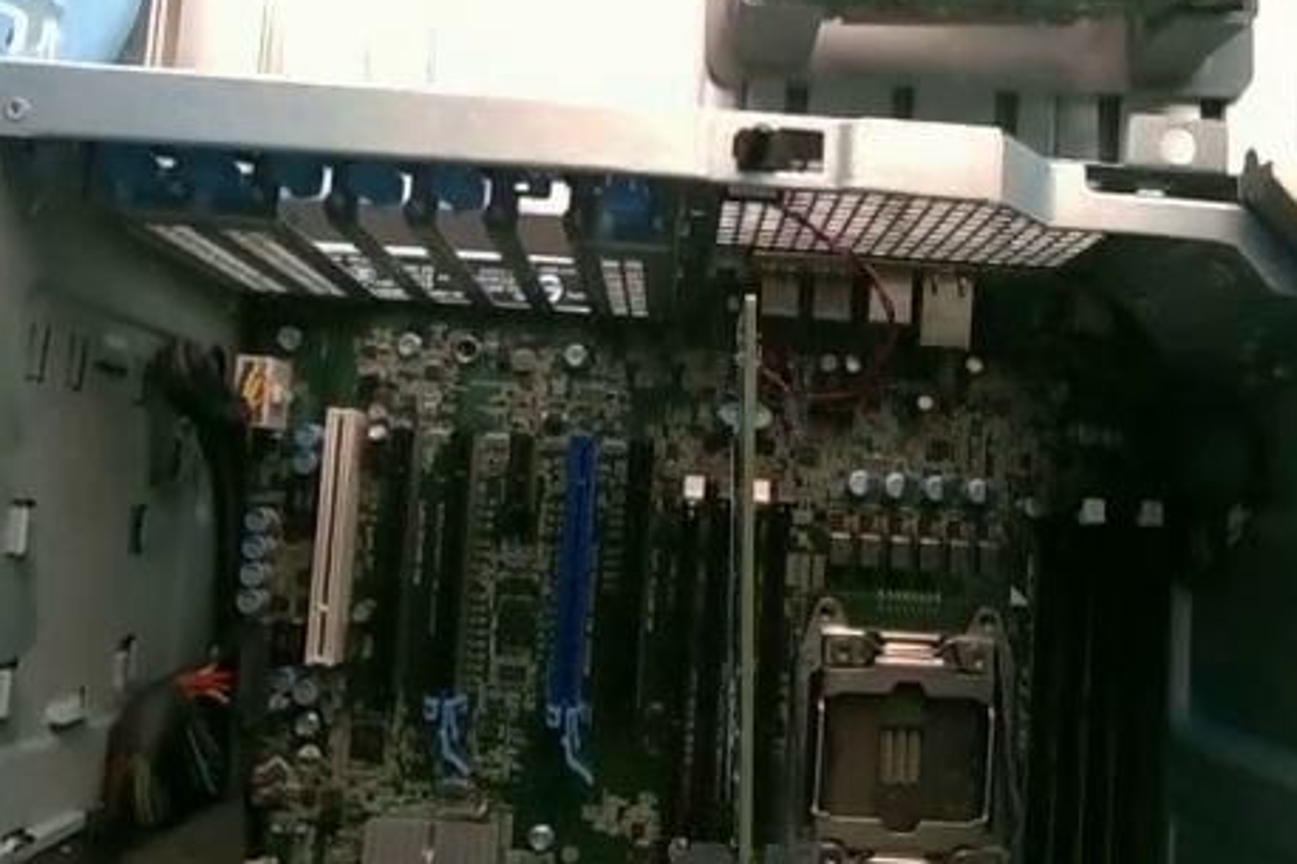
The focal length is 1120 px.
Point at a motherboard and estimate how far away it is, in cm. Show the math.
Location: (488, 599)
Opposite edges: (254, 688), (1098, 677)
Apparent size = sqrt((1098 - 254)**2 + (688 - 677)**2) = 844 px
Physical size ~ 28.9 cm
Distance = focal length * physical size / apparent size = 1120 * 28.9 / 844 = 38.4 cm
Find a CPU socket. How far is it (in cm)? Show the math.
Location: (910, 746)
Opposite edges: (807, 742), (1011, 751)
Apparent size = sqrt((1011 - 807)**2 + (751 - 742)**2) = 204 px
Physical size ~ 7.1 cm
Distance = focal length * physical size / apparent size = 1120 * 7.1 / 204 = 39.0 cm
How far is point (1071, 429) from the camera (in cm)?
39.4
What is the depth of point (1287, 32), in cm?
43.2
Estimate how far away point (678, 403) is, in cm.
39.3
